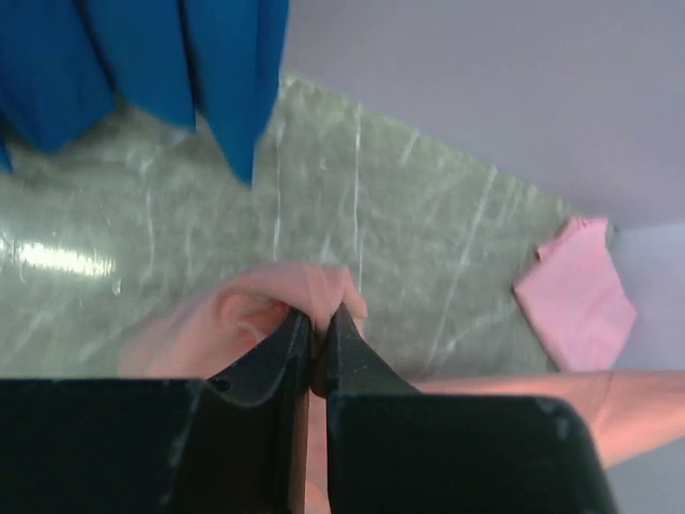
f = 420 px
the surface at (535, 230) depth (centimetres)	66
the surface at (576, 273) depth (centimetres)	67
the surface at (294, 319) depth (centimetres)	12
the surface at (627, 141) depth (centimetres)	50
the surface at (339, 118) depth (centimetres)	50
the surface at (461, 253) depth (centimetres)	58
